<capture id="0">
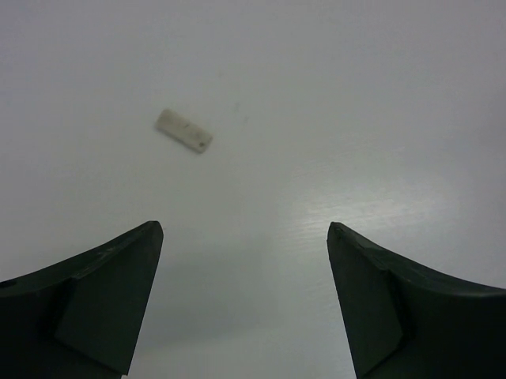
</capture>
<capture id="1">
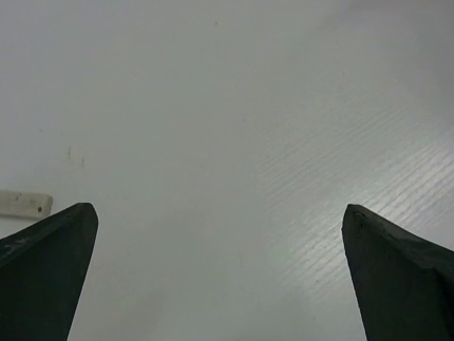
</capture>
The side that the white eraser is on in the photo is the left.
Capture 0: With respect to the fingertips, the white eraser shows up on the left side of the frame.
